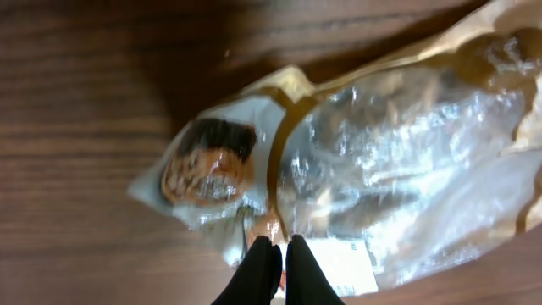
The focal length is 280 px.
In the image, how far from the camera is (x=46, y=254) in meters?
0.144

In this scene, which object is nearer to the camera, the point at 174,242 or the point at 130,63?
the point at 130,63

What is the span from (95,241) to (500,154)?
20.1cm

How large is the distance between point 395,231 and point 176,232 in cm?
11.1

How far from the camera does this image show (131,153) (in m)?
0.114

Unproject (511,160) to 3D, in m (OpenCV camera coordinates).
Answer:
(0.112, 0.003, 0.127)

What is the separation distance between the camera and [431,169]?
11.6cm

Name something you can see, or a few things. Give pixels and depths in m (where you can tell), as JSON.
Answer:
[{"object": "bag", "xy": [397, 161], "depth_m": 0.108}, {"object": "white label", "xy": [349, 264]}]

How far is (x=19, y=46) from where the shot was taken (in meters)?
0.086

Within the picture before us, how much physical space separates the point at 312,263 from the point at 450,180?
88 mm

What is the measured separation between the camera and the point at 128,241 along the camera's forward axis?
0.144 m

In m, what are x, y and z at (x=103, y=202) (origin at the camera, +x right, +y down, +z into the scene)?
(-0.079, 0.023, 0.127)

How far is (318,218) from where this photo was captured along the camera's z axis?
0.115 meters

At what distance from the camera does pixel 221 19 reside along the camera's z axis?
0.289 ft

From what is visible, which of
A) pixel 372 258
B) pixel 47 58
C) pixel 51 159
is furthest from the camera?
pixel 372 258

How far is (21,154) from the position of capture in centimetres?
10.9

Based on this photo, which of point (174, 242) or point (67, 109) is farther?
point (174, 242)

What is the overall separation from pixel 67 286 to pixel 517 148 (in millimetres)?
250
